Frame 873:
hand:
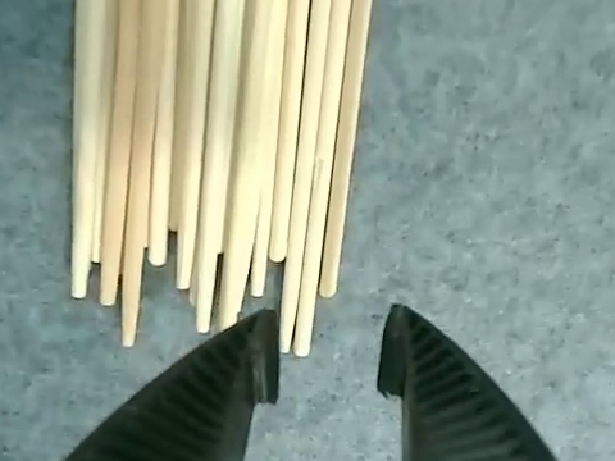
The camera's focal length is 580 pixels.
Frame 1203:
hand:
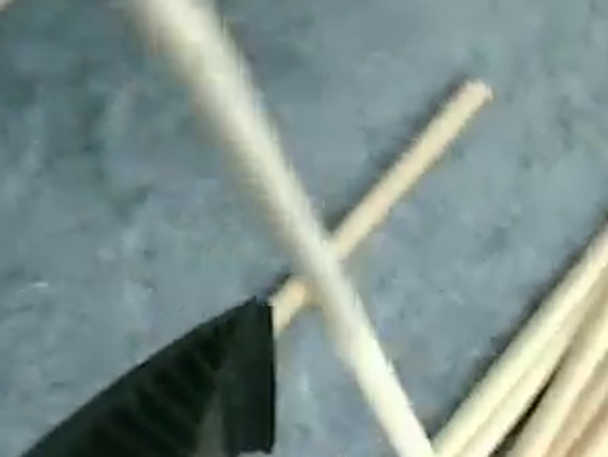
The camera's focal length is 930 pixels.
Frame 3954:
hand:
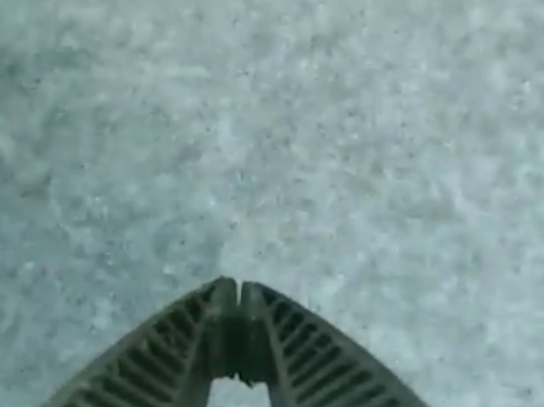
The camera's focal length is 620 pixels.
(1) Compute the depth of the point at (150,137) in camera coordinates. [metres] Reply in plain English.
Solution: Maybe 0.19 m.
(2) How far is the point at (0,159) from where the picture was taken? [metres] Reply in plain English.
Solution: That's 0.19 m.
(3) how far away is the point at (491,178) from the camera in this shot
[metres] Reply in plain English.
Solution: That's 0.18 m.
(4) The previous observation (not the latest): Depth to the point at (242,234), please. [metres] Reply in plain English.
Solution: The camera is 0.19 m from the point at (242,234).
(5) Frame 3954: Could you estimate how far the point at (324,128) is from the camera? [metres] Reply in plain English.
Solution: About 0.19 m.
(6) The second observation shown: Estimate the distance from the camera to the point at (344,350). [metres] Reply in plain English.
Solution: Depth: 0.19 m.
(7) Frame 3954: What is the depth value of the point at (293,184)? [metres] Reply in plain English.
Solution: Depth: 0.18 m.
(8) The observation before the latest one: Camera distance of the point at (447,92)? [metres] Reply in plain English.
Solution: About 0.20 m from the camera.
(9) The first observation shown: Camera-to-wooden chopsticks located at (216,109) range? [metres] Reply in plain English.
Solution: It's about 0.16 m away.
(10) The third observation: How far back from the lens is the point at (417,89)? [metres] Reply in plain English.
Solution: It's 0.19 m away.
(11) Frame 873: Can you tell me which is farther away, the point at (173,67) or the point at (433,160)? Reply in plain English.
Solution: It would be the point at (433,160).
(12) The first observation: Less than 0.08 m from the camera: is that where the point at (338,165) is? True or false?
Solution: false
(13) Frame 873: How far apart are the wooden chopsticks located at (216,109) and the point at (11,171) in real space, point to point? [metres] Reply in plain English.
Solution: Straight line: 0.06 m.
